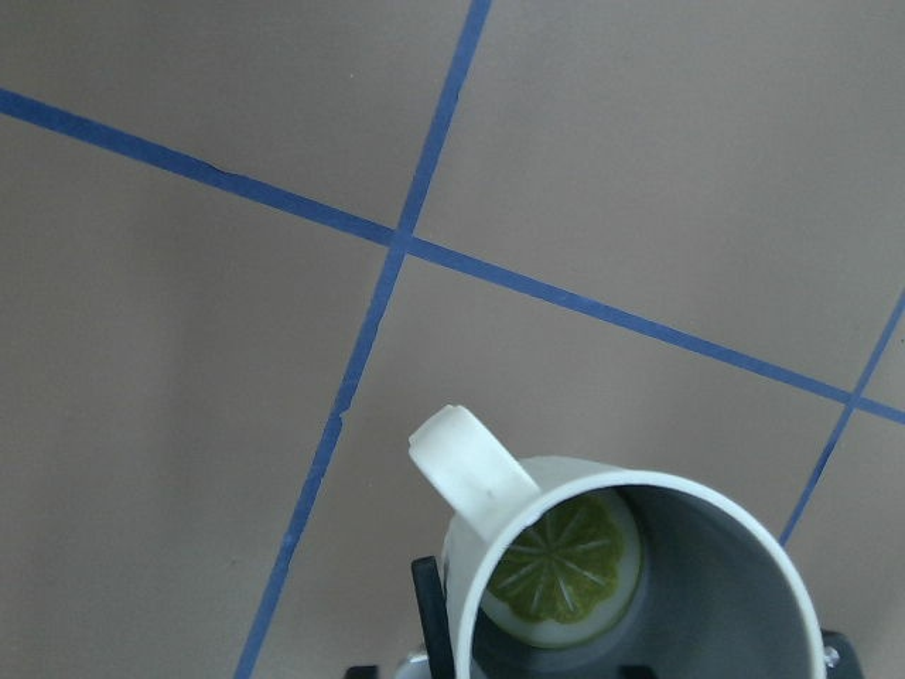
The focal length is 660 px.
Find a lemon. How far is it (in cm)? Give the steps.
Position in the image: (560, 587)
Opposite edges: (512, 634), (631, 515)
Apparent span = √((631 − 512)² + (634 − 515)²) = 168 px
Real span ≈ 5.3 cm
Distance from the camera = focal length × real span / apparent span = 660 × 5.3 / 168 = 20.8 cm
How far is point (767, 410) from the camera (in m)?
0.483
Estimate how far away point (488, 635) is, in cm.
19.9
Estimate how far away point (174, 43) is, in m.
0.291
